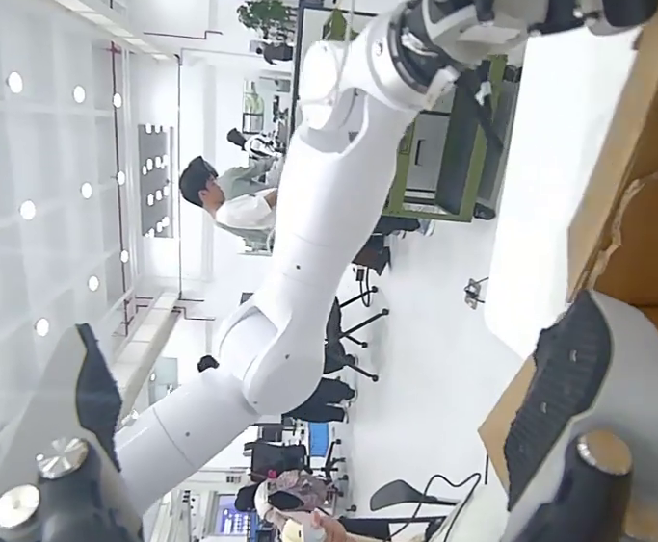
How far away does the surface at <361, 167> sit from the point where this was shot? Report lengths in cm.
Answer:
About 41.3 cm
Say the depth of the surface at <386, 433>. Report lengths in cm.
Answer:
About 322.8 cm
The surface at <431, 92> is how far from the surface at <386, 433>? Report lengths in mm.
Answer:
About 3167 mm
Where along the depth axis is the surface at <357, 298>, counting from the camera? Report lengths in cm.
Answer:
About 410.4 cm
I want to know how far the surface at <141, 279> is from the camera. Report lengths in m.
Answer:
About 6.550 m
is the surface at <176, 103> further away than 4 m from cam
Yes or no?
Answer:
Yes
